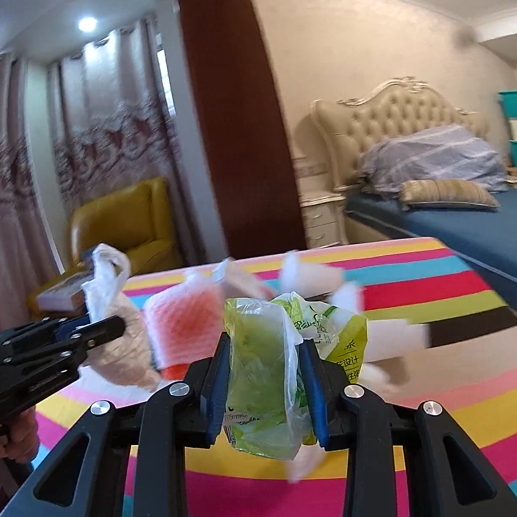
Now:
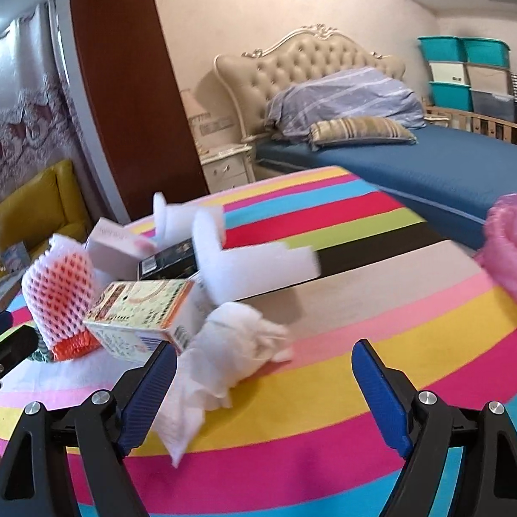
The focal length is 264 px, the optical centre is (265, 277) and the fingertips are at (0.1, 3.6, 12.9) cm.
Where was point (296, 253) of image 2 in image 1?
[415, 329]
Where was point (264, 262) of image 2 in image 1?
[395, 335]
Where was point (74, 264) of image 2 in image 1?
[209, 300]
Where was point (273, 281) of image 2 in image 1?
[396, 349]
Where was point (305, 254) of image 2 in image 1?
[421, 330]
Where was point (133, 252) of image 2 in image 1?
[257, 296]
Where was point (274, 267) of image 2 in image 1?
[397, 338]
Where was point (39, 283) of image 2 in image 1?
[170, 309]
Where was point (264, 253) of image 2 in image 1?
[395, 327]
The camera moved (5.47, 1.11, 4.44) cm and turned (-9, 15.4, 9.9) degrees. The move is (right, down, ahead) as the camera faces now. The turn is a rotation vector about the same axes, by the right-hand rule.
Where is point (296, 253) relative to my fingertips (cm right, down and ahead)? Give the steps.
Match in image 1: (415, 329)
Lens distortion: too large to triangulate
Depth ≈ 19.3 cm
Right of the camera = (x - centre x) × depth / focal length = (296 - 265) × 19.3 / 264 = 2.3 cm
Down from the camera = (y - centre y) × depth / focal length = (253 - 277) × 19.3 / 264 = -1.8 cm
From the fingertips = (right, down, depth) - fingertips = (2.3, -1.8, 19.3) - (0.1, 3.6, 12.9) = (2.2, -5.4, 6.4) cm
If I closed now, would that point be between the fingertips? no
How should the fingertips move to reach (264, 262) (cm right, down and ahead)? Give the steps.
Match in image 1: (395, 335)
Lens distortion: too large to triangulate
Depth ≈ 18.4 cm
Right of the camera = (x - centre x) × depth / focal length = (264 - 265) × 18.4 / 264 = -0.1 cm
Down from the camera = (y - centre y) × depth / focal length = (262 - 277) × 18.4 / 264 = -1.0 cm
From the fingertips = (right, down, depth) - fingertips = (-0.1, -1.0, 18.4) - (0.1, 3.6, 12.9) = (-0.2, -4.6, 5.5) cm
If I closed now, would that point be between the fingertips? no
